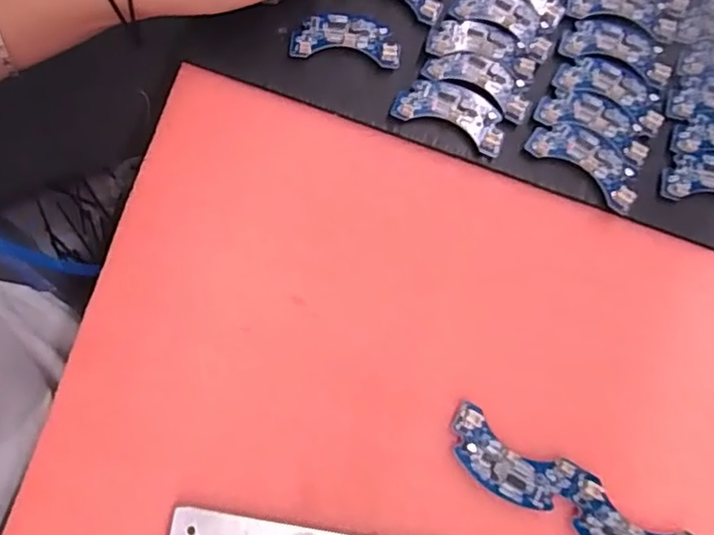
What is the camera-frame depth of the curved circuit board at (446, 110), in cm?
37.7
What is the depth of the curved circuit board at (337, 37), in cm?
39.0
